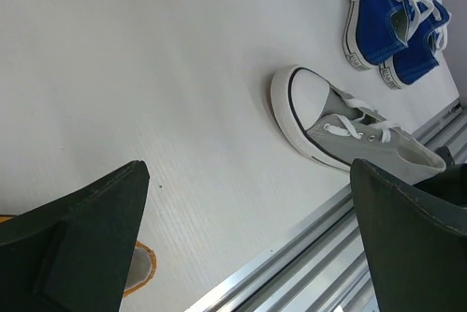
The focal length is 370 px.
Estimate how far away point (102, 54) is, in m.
0.32
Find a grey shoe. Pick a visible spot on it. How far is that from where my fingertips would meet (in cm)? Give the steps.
Where the fingertips would meet: pixel (247, 169), depth ≈ 14.9 cm
Grey shoe: pixel (332, 126), depth ≈ 40.6 cm
Forward = object depth − fingertip depth = 40.6 − 14.9 = 25.7 cm
Right of the fingertips ≈ 9.6 cm
Down from the fingertips ≈ -1.4 cm
Distance = √(forward² + right² + down²) = √(25.7² + 9.6² + (-1.4)²) = 27.5 cm
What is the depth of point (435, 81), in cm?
66.7
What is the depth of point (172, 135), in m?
0.34
